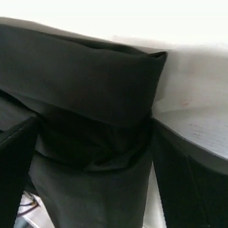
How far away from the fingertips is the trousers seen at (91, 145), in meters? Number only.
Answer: 0.019
